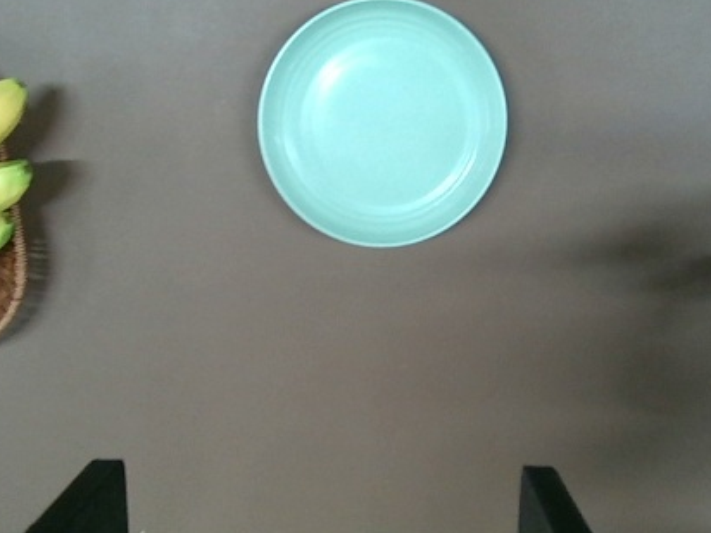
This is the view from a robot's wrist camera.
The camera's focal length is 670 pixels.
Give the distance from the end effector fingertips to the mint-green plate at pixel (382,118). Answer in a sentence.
The straight-line distance between the gripper tips and the mint-green plate at pixel (382,118) is 16.8 in.
